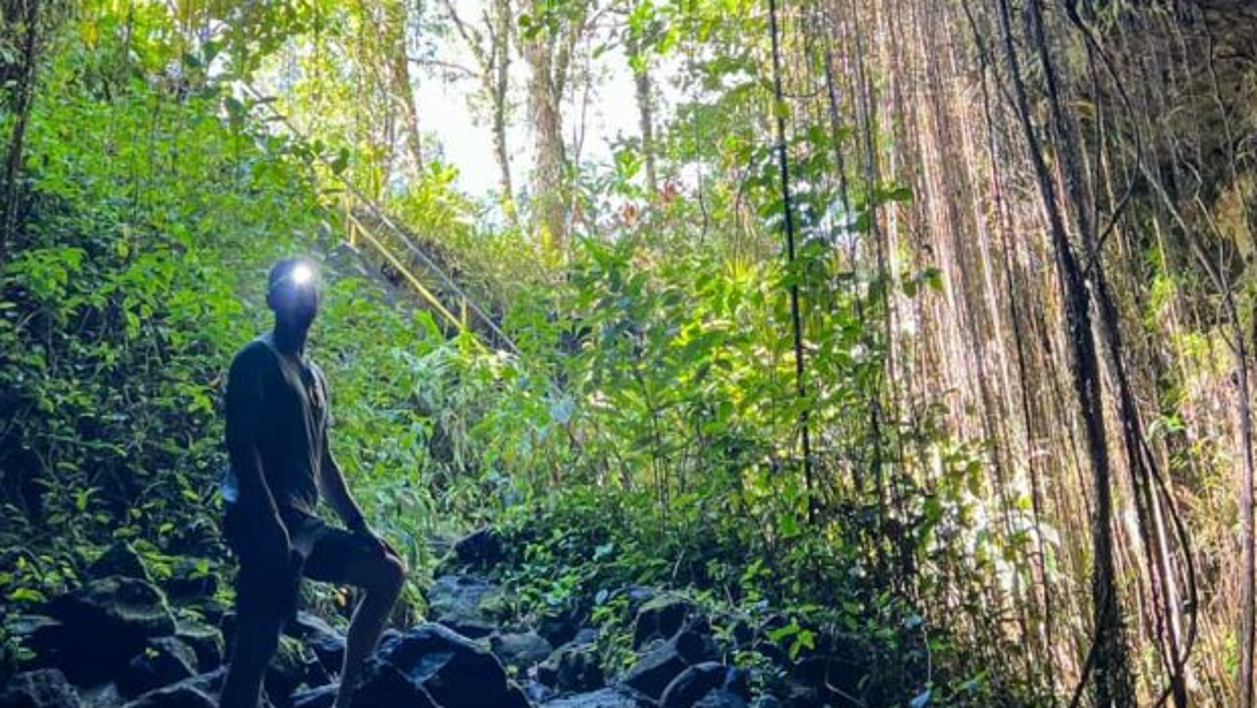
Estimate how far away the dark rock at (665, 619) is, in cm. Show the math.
Edges: (632, 633), (698, 610)
Physical span ≈ 28.5 cm
Span in the image = √((698 − 632)² + (633 − 610)²) = 70 px
Focal length ≈ 1290 px
Distance from the camera = focal length × physical span / span in the image = 1290 × 28.5 / 70 = 525.2 cm
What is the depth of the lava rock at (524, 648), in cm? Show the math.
Edges: (490, 646), (552, 646)
Physical span ≈ 26.9 cm
Span in the image = 552 − 490 = 62 px
Distance from the camera = focal length × physical span / span in the image = 1290 × 26.9 / 62 = 559.7 cm
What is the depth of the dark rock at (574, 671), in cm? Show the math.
Edges: (534, 673), (605, 674)
Physical span ≈ 29.8 cm
Span in the image = √((605 − 534)² + (674 − 673)²) = 71 px
Distance from the camera = focal length × physical span / span in the image = 1290 × 29.8 / 71 = 541.4 cm
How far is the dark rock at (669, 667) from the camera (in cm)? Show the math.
Edges: (632, 691), (709, 639)
Physical span ≈ 35.4 cm
Span in the image = √((709 − 632)² + (691 − 639)²) = 93 px
Distance from the camera = focal length × physical span / span in the image = 1290 × 35.4 / 93 = 491.0 cm
